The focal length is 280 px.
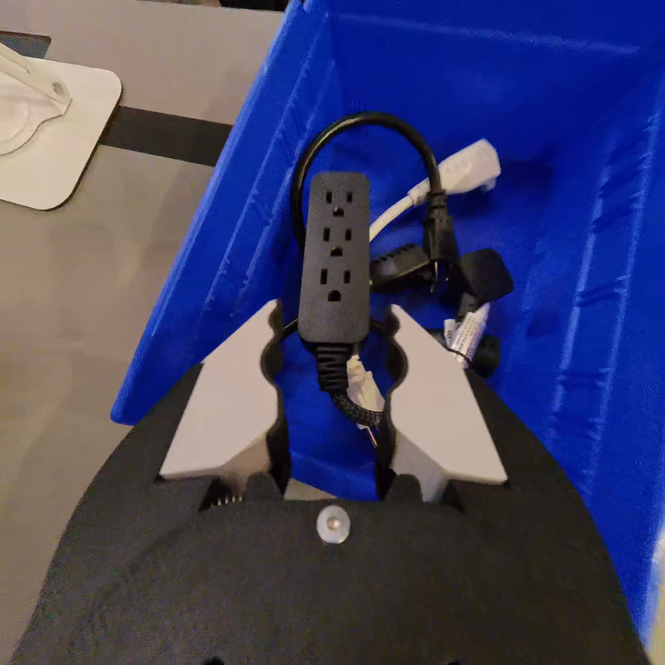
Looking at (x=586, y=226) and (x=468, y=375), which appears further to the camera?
(x=586, y=226)

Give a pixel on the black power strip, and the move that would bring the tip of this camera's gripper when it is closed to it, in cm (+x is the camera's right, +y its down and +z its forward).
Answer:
(334, 251), offset (0.1, -2.8, -0.3)

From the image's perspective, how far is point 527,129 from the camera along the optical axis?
20.5 centimetres

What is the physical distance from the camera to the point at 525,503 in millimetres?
57

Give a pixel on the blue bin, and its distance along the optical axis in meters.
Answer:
[468, 90], 0.194 meters

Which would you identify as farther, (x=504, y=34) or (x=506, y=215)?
(x=506, y=215)

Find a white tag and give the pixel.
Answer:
(464,331)

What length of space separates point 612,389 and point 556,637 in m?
0.126

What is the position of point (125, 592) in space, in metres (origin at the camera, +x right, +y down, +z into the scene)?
(-0.031, 0.039, 0.042)

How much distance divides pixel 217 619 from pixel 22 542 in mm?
322

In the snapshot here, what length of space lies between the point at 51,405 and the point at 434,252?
1.114 ft

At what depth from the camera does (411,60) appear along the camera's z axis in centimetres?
19.0

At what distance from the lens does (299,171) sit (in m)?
0.190

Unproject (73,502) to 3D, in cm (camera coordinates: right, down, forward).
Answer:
(-20.9, 13.6, 22.5)

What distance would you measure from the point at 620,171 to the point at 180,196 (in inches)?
12.88

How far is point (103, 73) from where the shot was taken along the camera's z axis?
11.72 inches

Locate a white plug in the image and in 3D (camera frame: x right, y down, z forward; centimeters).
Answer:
(468, 165), at (9.7, -12.0, 20.1)

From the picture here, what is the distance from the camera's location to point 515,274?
0.213 meters

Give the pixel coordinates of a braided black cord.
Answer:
(361, 118)

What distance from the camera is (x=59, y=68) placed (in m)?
0.303

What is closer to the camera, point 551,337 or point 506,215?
point 551,337

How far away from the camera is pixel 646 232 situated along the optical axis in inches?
5.13
